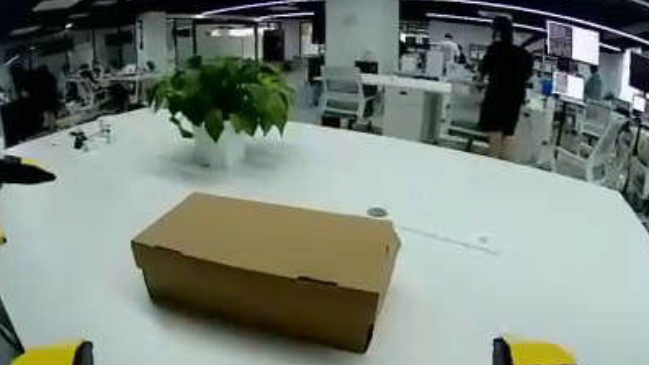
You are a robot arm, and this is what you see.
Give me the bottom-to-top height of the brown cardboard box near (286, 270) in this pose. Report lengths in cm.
9.2 cm.
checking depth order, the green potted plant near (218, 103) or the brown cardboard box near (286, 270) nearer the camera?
The brown cardboard box.
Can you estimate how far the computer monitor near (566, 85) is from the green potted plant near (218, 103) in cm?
330.9 cm.
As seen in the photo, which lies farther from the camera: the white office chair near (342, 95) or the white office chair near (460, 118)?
The white office chair near (342, 95).
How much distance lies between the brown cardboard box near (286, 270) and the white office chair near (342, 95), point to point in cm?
334.2 cm.
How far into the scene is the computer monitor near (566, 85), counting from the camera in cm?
235.7 cm.
